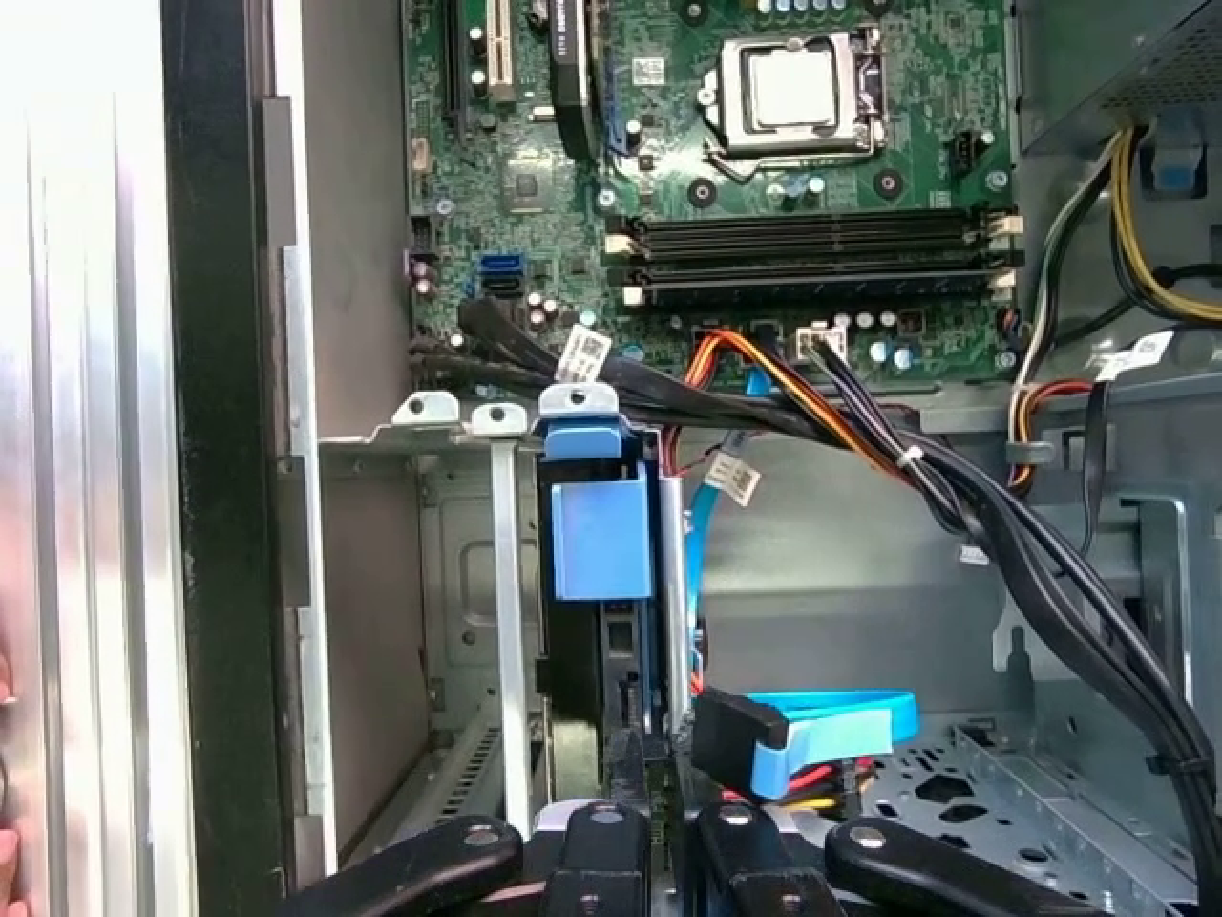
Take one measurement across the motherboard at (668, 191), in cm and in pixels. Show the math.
Physical span: about 24.4 cm
Endpoints: (409, 191), (1012, 191)
Span in the image = 1012 - 409 = 603 px
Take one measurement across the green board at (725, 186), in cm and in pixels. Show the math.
Physical span: about 24.3 cm
Endpoints: (409, 186), (1009, 186)
Span in the image = 1009 - 409 = 600 px
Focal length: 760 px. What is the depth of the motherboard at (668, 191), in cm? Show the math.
Depth = focal length * physical span / span in the image = 760 * 24.4 / 603 = 30.8 cm
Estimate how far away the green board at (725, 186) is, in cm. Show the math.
Depth = focal length * physical span / span in the image = 760 * 24.3 / 600 = 30.8 cm
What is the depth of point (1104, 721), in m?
0.263
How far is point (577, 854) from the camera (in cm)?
10.3
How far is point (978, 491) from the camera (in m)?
0.239
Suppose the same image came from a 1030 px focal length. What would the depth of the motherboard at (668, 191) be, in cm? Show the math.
Depth = focal length * physical span / span in the image = 1030 * 24.4 / 603 = 41.7 cm
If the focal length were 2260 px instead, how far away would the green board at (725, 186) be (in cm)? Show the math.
Depth = focal length * physical span / span in the image = 2260 * 24.3 / 600 = 91.5 cm
